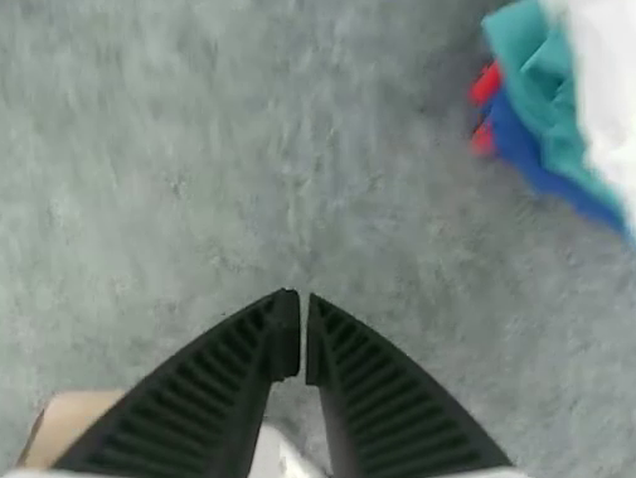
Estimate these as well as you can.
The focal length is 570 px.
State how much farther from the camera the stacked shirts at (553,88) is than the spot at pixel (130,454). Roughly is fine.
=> 0.09 metres
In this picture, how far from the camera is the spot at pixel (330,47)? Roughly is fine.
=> 0.21 metres
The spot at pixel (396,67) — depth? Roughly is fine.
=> 0.22 metres
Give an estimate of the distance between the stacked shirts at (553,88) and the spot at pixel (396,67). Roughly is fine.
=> 0.06 metres
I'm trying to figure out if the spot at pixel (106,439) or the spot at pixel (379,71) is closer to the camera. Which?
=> the spot at pixel (106,439)
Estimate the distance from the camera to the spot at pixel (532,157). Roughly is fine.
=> 0.19 metres
